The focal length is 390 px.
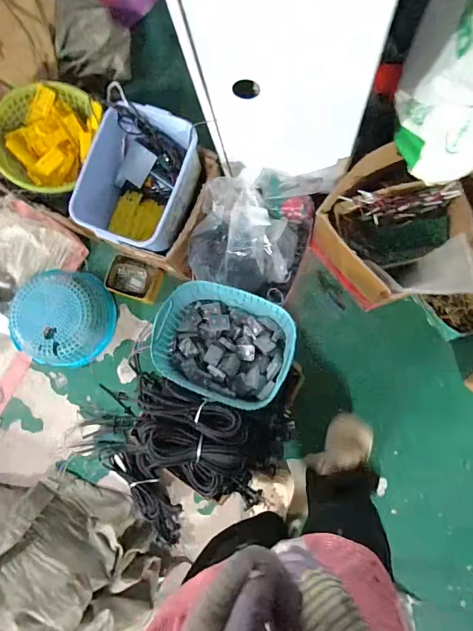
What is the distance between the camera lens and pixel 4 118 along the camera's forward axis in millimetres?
1059

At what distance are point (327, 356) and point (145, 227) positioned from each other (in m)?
0.645

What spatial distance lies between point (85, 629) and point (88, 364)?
676 millimetres

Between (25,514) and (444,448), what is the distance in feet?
3.942

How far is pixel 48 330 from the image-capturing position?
3.844 ft

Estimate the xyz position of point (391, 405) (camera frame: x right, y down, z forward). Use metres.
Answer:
(0.448, 0.261, 1.115)

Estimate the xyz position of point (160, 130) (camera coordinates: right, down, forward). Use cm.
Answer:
(-18.8, -45.6, 95.4)

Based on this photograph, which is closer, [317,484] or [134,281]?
[317,484]

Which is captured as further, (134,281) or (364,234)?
(134,281)

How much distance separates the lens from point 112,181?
101.0 centimetres

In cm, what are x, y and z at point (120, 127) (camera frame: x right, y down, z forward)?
(-29.2, -47.4, 97.8)

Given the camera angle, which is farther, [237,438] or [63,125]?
[63,125]

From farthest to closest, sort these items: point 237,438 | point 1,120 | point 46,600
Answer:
point 1,120, point 46,600, point 237,438

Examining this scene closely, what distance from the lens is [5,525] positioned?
1.063 metres

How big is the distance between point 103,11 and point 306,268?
3.329 ft

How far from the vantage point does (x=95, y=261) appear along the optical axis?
1.281 meters

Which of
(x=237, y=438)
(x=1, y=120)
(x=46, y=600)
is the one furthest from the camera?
(x=1, y=120)

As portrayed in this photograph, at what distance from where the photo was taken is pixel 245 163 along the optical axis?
3.253ft

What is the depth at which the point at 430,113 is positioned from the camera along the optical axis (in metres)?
0.808

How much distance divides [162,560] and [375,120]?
53.27 inches

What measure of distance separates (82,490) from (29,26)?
4.533 ft

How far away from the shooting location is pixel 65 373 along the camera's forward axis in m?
1.220

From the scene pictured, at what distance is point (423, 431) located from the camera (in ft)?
3.596
